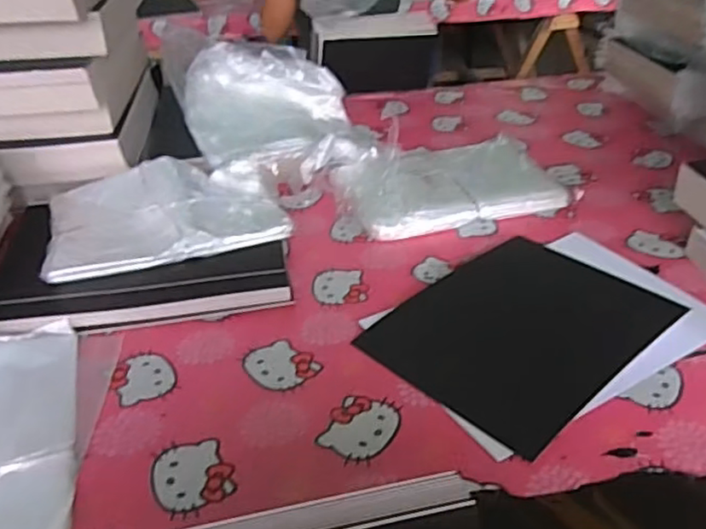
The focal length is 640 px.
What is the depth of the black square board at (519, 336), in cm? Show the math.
Endpoints: (354, 344), (687, 308)
Actual size ≈ 40.0 cm
Apparent size = √((687 − 354)² + (344 − 308)²) = 335 px
Distance from the camera = focal length × actual size / apparent size = 640 × 40.0 / 335 = 76.4 cm
